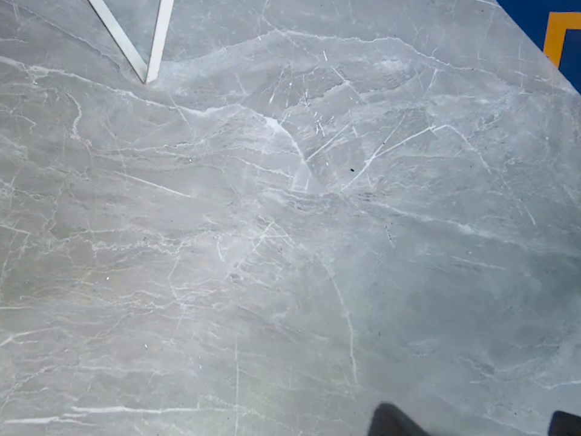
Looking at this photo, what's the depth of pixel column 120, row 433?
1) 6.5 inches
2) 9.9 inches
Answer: 2
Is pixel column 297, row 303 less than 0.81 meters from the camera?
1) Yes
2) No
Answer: 1
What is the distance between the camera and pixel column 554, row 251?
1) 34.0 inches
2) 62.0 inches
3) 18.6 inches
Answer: 3
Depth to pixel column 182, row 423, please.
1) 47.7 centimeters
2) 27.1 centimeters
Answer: 2
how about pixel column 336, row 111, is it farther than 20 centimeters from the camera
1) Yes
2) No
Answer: 1
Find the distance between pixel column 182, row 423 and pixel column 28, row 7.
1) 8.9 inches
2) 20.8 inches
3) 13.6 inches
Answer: 3
